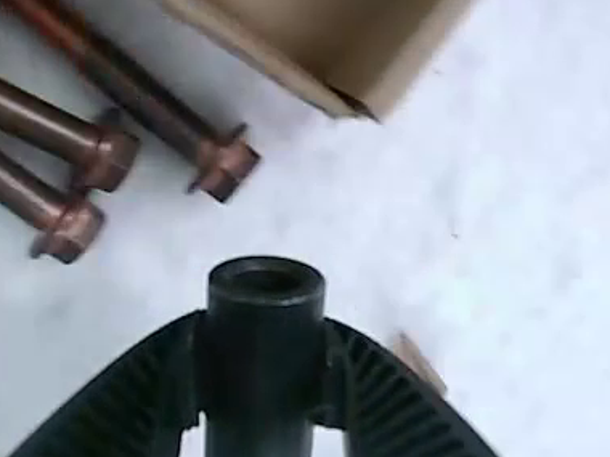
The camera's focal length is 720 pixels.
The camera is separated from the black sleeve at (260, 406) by five inches.
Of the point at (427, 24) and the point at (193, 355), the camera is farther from the point at (427, 24).
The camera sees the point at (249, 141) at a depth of seven inches.
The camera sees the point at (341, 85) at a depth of six inches.
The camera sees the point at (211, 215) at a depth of seven inches.
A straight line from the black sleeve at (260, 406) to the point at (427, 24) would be three inches long.
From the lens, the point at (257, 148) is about seven inches away.
